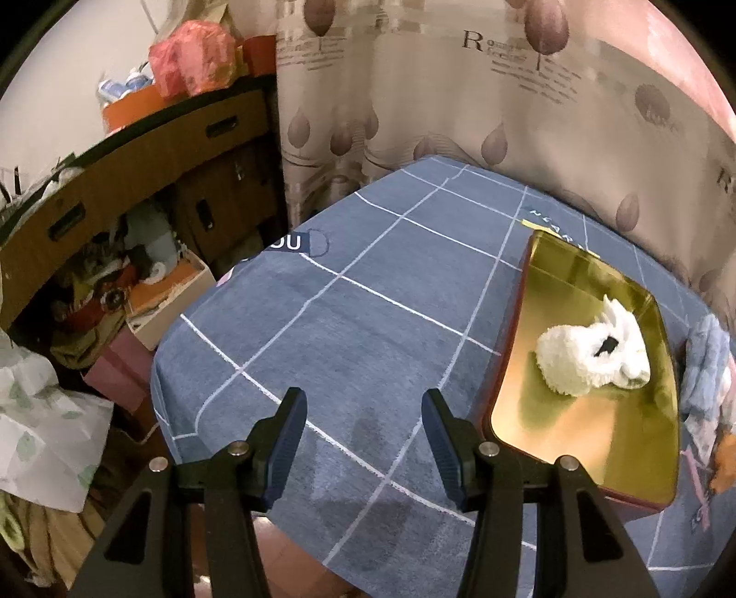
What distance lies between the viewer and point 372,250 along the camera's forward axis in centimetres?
27.9

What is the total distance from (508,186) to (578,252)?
0.26 meters

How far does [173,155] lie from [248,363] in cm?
55.3

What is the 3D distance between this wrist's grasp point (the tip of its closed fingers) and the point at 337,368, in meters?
0.06

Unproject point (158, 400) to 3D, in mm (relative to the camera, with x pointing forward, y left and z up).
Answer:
(208, 195, -80)

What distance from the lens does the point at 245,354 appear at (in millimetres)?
196

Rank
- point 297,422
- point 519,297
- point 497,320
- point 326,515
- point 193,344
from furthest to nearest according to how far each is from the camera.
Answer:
point 497,320 → point 193,344 → point 519,297 → point 326,515 → point 297,422

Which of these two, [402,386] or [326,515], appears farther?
[402,386]

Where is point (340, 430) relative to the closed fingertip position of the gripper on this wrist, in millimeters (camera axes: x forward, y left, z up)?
(31, 14, -34)

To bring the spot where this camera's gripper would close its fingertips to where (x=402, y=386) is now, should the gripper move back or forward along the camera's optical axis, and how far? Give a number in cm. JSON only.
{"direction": "forward", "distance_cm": 5.3}

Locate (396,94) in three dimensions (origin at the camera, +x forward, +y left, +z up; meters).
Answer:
(0.410, -0.064, 0.422)

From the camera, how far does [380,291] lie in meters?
0.24

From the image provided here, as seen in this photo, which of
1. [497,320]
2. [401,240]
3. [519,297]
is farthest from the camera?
[401,240]

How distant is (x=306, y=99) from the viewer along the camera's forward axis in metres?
0.43

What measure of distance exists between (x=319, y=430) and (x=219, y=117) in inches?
26.98

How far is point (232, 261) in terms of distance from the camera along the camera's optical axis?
77.5 cm

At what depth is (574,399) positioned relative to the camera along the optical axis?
0.554 feet

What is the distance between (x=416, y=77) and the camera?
1.235 ft

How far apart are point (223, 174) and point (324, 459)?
0.71 m

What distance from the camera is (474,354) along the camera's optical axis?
200 millimetres

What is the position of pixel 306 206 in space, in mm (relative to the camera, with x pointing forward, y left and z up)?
(663, 142, 279)

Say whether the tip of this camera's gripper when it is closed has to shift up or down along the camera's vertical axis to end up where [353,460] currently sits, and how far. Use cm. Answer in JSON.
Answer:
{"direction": "down", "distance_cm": 4.8}

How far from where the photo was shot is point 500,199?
0.38 m

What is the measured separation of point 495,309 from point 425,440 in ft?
0.44

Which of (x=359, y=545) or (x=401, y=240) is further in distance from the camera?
(x=401, y=240)

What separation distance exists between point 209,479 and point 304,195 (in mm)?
671

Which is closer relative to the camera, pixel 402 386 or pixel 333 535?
pixel 333 535
